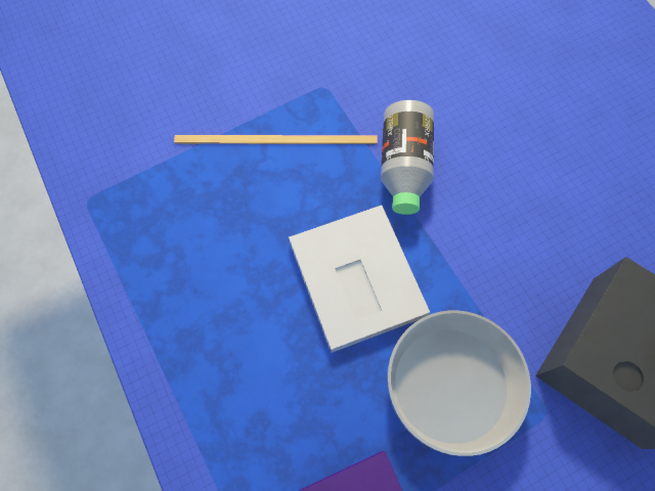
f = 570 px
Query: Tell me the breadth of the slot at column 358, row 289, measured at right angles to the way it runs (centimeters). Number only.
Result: 3.0
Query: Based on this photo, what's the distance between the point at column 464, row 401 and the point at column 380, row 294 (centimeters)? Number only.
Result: 14.0
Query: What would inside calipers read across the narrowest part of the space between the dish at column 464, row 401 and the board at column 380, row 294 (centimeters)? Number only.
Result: 1.0
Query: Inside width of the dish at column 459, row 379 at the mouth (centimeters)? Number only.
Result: 13.3
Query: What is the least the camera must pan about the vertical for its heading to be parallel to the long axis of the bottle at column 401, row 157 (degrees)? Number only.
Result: 4
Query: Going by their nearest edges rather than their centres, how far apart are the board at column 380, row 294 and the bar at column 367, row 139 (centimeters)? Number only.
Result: 9.1
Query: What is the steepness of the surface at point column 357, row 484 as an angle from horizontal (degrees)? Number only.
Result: 0
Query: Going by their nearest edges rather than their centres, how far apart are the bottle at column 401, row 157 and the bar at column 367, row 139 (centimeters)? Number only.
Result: 1.4
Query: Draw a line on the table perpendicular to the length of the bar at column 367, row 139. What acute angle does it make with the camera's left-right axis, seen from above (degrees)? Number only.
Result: 90
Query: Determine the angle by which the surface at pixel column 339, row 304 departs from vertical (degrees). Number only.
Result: 90
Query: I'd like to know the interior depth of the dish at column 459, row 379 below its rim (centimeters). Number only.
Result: 3.9
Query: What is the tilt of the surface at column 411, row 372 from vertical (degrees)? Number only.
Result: 90
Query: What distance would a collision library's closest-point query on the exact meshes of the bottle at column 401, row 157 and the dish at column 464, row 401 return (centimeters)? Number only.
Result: 12.2
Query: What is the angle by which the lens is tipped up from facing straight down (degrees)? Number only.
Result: 21
